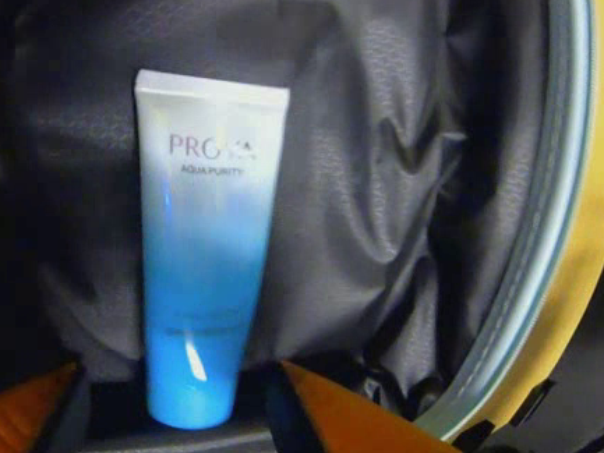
**At what distance from the camera does the surface at x=11, y=109 appear (centimetres)? Tell me briefly.**
10.5 cm from the camera.

**At what distance from the camera does the surface at x=34, y=34 appear (centimetres)? Tell me briefly.**
10.1 cm from the camera.

**At what distance from the camera does the surface at x=2, y=417 appear (centimetres)? Tell me briefly.**
9.1 cm from the camera.

**At what distance from the camera does the surface at x=9, y=413 appear (centimetres)? Tell me briefly.**
9.4 cm from the camera.

**At what distance from the camera does the surface at x=142, y=22 appear (centimetres)? Tell me briefly.**
11.2 cm from the camera.

**At what distance from the camera does the surface at x=307, y=428 appear (centimetres)? Tell me briefly.**
11.2 cm from the camera.

